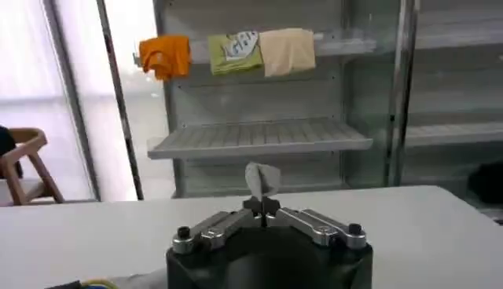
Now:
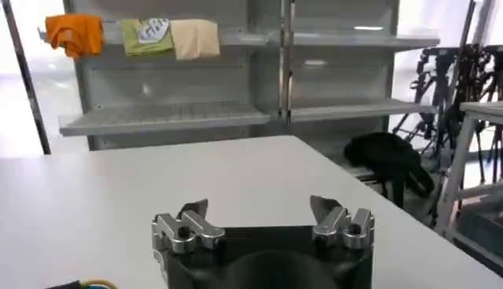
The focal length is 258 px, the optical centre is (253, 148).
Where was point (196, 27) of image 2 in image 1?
[289, 37]
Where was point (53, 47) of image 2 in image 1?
[145, 71]
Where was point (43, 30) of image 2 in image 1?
[137, 55]
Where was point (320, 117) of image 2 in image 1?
[441, 140]
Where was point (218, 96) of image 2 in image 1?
[305, 112]
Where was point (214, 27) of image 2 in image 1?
[310, 36]
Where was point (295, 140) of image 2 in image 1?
[450, 198]
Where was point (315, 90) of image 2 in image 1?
[426, 102]
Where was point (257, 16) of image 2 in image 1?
[356, 18]
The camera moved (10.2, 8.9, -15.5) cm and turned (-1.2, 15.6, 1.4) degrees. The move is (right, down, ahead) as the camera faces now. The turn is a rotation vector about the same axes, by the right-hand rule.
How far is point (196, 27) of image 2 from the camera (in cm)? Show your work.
In image 1: (289, 37)
Lens distortion: small
Without the rotation = (289, 37) rotated by (1.2, -15.6, -1.4) degrees = (215, 30)
Parallax in x = 215 - 196 = 19 px
Pixels from centre = 215 - 253 = -38 px
Depth = (focal length × move right - pixels from centre × move ahead) / parallax = (258 × 10.2 - (-38) × (-15.5)) / 19 = (2631.6 - 589) / 19 = 2042.6 / 19 = 107.5 cm
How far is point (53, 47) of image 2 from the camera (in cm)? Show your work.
In image 1: (145, 71)
Lens distortion: small
Without the rotation = (145, 71) rotated by (1.2, -15.6, -1.4) degrees = (45, 55)
Parallax in x = 45 - 53 = -8 px, too small to triangulate
Depth by eye ≈ 95.3 cm
